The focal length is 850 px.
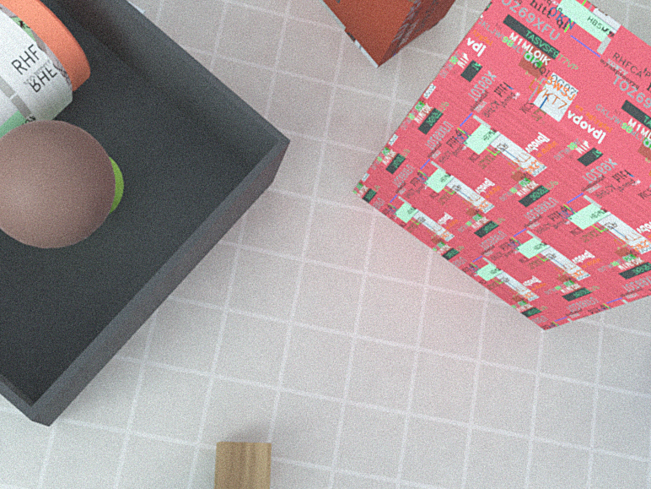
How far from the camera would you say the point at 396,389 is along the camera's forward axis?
1.740 ft

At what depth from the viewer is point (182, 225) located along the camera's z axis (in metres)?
0.526

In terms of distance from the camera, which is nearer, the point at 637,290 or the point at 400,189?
the point at 637,290

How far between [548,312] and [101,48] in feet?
1.077

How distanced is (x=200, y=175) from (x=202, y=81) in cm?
7.3

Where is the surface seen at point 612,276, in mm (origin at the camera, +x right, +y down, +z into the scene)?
(151, 17, 447)

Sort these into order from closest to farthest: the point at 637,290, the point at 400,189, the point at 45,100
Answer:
the point at 637,290
the point at 45,100
the point at 400,189

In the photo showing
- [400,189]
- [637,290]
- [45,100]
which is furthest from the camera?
[400,189]

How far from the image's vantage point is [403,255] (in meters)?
0.553

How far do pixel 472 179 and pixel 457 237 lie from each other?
0.077 metres

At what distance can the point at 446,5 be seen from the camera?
0.567 meters

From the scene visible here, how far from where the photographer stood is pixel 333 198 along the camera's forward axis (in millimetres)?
553

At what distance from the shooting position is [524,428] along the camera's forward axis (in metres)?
0.540

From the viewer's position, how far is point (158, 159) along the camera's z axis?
21.00 inches

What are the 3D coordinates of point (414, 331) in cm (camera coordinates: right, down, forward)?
(5.7, 5.5, 54.2)

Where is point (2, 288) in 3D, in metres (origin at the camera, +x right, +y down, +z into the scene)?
(-0.189, 0.026, 0.496)

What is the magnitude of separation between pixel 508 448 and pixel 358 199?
0.184 metres

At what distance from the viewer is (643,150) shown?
0.370m

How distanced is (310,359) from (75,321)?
143mm

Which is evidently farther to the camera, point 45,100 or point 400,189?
point 400,189

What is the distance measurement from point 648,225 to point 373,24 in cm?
23.8

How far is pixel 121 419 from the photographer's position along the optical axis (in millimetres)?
494

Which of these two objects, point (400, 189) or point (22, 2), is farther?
point (400, 189)
